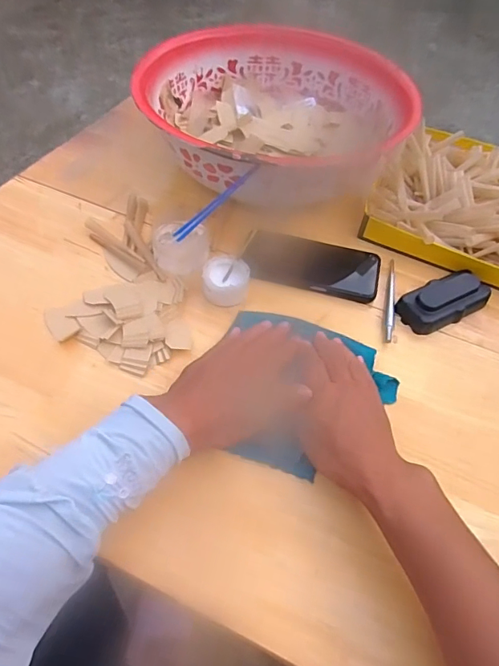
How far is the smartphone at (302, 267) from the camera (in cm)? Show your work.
Edges: (242, 252), (378, 281)
True size across the line of sight: about 16.9 cm
Apparent size = sqrt((378 - 242)^2 + (281 - 252)^2) = 139 px
Focal length: about 450 px
Distance from the camera = focal length * true size / apparent size = 450 * 16.9 / 139 = 54.7 cm
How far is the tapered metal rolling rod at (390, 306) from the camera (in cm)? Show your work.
Edges: (392, 259), (388, 343)
True size across the line of sight: about 9.6 cm
Apparent size = sqrt((392 - 388)^2 + (343 - 259)^2) = 84 px
Distance from the camera = focal length * true size / apparent size = 450 * 9.6 / 84 = 51.4 cm
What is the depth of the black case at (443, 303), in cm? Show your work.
Edges: (403, 323), (482, 282)
True size across the line of sight: about 10.0 cm
Apparent size = sqrt((482 - 403)^2 + (323 - 282)^2) = 89 px
Distance from the camera = focal length * true size / apparent size = 450 * 10.0 / 89 = 50.6 cm
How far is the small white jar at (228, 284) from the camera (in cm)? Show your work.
Edges: (225, 255), (225, 307)
True size across the line of sight: about 5.7 cm
Apparent size = 307 - 255 = 52 px
Distance from the camera = focal length * true size / apparent size = 450 * 5.7 / 52 = 49.3 cm
